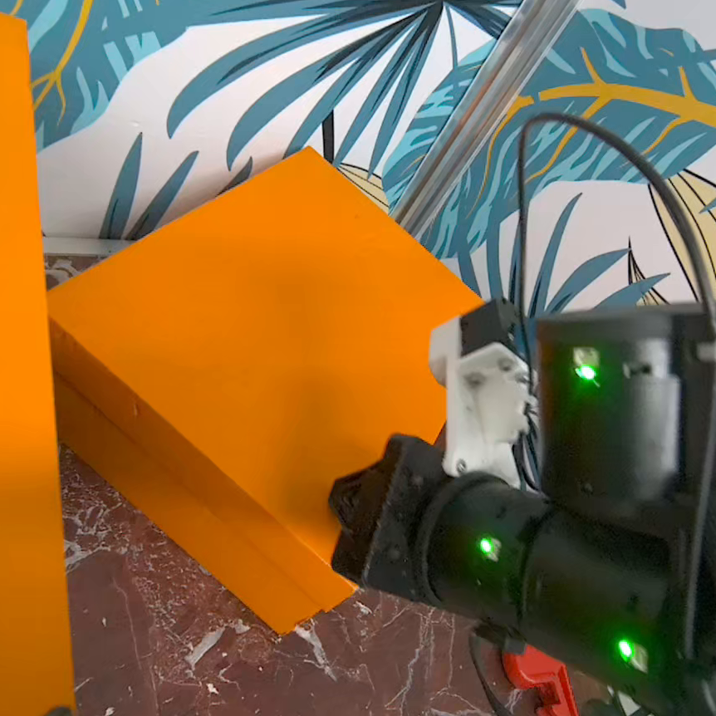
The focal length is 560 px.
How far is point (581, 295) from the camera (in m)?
0.556
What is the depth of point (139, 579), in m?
0.391
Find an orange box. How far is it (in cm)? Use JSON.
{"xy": [242, 340], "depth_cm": 38.5}
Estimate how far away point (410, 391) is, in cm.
43.8
